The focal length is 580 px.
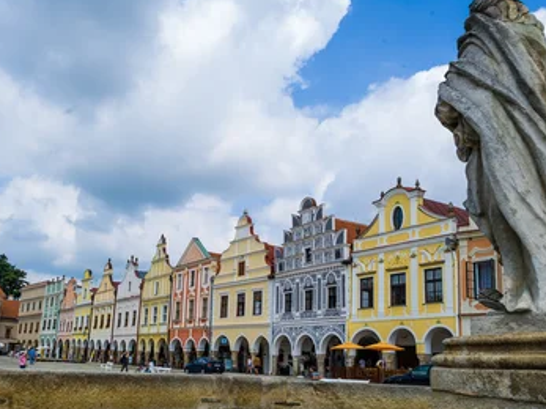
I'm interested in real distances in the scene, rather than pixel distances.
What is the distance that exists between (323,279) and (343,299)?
7.30 ft

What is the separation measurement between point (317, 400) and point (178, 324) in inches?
1560

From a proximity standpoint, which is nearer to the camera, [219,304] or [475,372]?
[475,372]

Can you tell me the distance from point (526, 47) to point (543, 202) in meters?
1.51

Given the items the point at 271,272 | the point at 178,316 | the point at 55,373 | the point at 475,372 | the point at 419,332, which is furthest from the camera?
the point at 178,316

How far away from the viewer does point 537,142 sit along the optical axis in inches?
223

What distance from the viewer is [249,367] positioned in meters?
39.4

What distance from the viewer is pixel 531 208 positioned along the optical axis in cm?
554

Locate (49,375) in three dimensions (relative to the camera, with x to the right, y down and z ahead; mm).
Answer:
(-3525, 2695, 8696)

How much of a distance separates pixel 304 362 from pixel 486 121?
3309 cm

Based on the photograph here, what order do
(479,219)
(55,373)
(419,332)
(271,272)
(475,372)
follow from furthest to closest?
(271,272)
(419,332)
(55,373)
(479,219)
(475,372)

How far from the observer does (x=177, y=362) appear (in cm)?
4786

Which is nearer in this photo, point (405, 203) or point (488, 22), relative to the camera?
point (488, 22)

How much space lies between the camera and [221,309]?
44450 millimetres

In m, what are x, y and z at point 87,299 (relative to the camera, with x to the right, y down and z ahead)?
(-22.47, 11.52, 67.65)

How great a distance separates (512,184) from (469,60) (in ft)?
4.65

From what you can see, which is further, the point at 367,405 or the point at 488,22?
the point at 367,405

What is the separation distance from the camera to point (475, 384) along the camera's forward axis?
17.0 feet

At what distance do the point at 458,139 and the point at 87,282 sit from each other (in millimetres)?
69215

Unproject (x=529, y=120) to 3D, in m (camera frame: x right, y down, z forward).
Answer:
(2.38, -0.77, 5.72)

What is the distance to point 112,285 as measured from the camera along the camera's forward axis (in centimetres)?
6259

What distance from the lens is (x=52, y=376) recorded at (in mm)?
8684

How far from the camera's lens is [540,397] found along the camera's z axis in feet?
15.1
